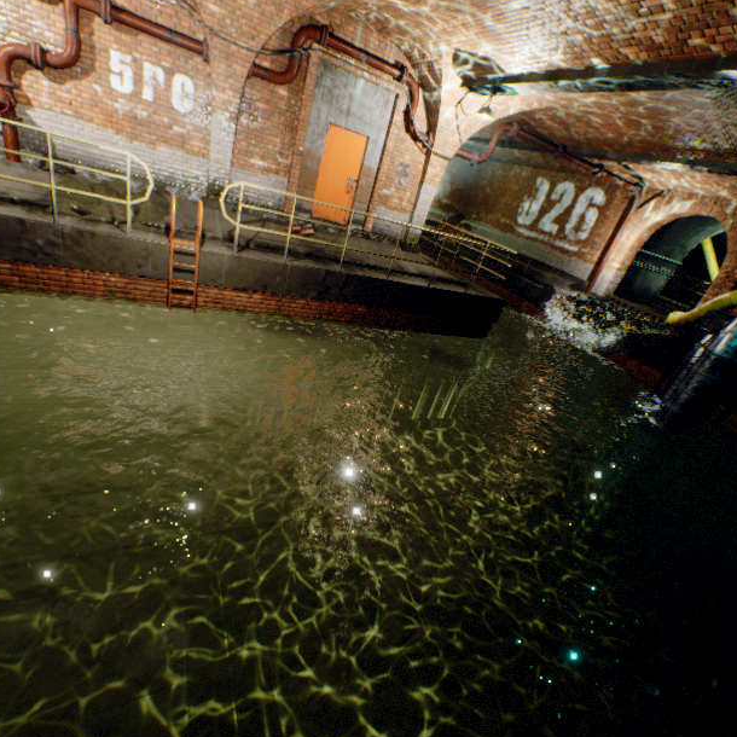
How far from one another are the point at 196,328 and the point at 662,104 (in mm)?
10231

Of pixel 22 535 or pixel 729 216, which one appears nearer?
pixel 22 535

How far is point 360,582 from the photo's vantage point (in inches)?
319

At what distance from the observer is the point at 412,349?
10817mm

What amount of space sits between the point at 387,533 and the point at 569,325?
10.6 m

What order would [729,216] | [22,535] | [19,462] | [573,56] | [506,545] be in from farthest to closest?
[729,216] > [506,545] > [19,462] > [22,535] > [573,56]

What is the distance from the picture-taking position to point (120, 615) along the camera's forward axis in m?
6.42

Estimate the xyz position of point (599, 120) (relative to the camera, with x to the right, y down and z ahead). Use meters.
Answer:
(5.69, -6.09, 9.55)

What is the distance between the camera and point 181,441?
907cm

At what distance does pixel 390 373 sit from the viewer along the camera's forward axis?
1095 cm

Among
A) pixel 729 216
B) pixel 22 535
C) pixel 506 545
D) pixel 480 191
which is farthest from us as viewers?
pixel 480 191

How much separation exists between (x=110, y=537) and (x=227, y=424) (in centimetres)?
324

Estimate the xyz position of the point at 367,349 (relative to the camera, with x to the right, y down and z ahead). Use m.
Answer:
(-0.01, -0.48, 10.18)

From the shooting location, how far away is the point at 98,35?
705cm

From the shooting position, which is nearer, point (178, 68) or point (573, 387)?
point (178, 68)

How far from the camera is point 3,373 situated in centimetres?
712

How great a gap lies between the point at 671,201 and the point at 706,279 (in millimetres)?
15018

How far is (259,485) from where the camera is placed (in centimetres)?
916

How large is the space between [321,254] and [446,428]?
696cm

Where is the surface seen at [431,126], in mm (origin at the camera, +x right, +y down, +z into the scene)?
(1625, -6160, 9955)

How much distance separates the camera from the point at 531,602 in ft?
28.8

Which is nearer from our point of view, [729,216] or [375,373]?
[375,373]

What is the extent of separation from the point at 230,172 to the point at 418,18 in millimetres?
4814
